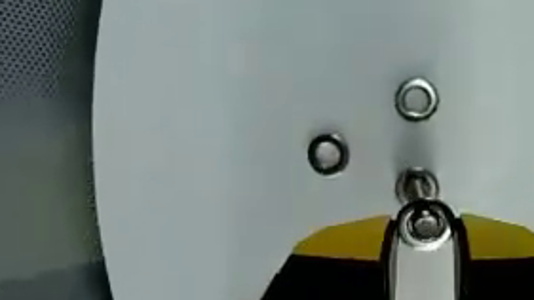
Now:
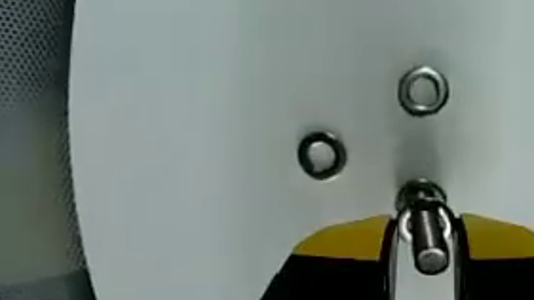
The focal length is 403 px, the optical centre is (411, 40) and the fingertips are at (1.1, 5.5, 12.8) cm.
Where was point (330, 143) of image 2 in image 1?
[336, 143]
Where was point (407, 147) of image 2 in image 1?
[403, 148]
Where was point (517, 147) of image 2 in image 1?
[500, 149]
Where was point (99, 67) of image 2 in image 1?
[122, 72]
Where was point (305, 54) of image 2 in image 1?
[313, 66]
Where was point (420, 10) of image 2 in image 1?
[416, 29]
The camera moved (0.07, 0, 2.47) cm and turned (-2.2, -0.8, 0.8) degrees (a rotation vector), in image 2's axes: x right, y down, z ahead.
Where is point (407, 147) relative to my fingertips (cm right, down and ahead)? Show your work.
Same point in image 1: (403, 148)
Lens distortion: small
Corrected for the turn = (403, 148) rotated by (2.2, 0.8, -0.8) degrees = (410, 132)
Disparity in y = 132 - 147 = -15 px
Pixels from centre = 132 - 40 = 92 px
Depth = (focal length * move down - pixels from centre * move ahead) / disparity = (403 * 0 - 92 * 2.47) / (-15) = (0 - 227.24) / (-15) = -227.24 / (-15) = 15.1 cm
Right of the camera = (x - centre x) * depth / focal length = (407 - 411) * 15.1 / 403 = -0.1 cm
Down from the camera = (y - centre y) * depth / focal length = (147 - 40) * 15.1 / 403 = 4.0 cm
From the fingertips = (right, down, depth) - fingertips = (-0.1, 4.0, 15.1) - (1.1, 5.5, 12.8) = (-1.2, -1.5, 2.3) cm
Would the fingertips close on that exact spot? no
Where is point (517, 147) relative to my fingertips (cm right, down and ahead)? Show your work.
Same point in image 1: (500, 149)
Lens distortion: small
Corrected for the turn = (500, 149) rotated by (2.2, 0.8, -0.8) degrees = (506, 132)
Disparity in y = 132 - 147 = -15 px
Pixels from centre = 132 - 40 = 92 px
Depth = (focal length * move down - pixels from centre * move ahead) / disparity = (403 * 0 - 92 * 2.47) / (-15) = (0 - 227.24) / (-15) = -227.24 / (-15) = 15.1 cm
Right of the camera ≈ 4.2 cm
Down from the camera ≈ 4.2 cm
From the fingertips = (right, down, depth) - fingertips = (4.2, 4.2, 15.1) - (1.1, 5.5, 12.8) = (3.1, -1.3, 2.3) cm
Would the fingertips close on that exact spot? no
